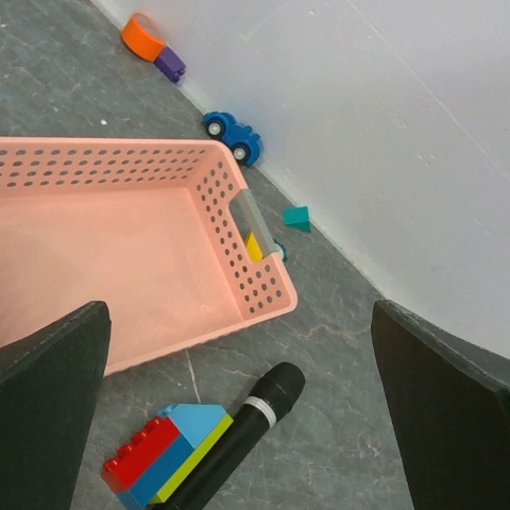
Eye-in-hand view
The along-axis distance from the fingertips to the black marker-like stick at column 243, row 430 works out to 6.3 cm.
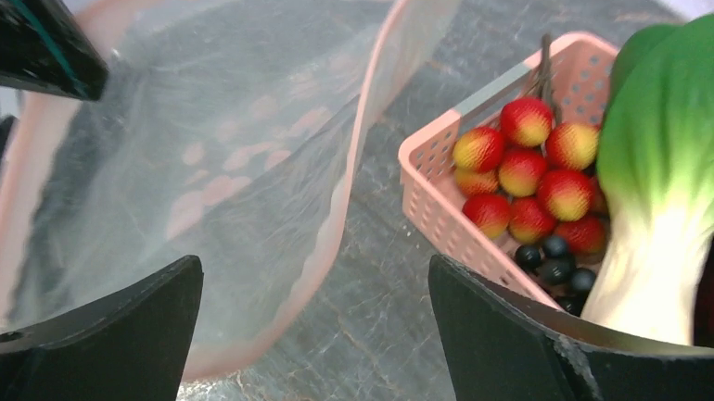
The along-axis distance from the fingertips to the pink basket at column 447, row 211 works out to 9.5 cm.
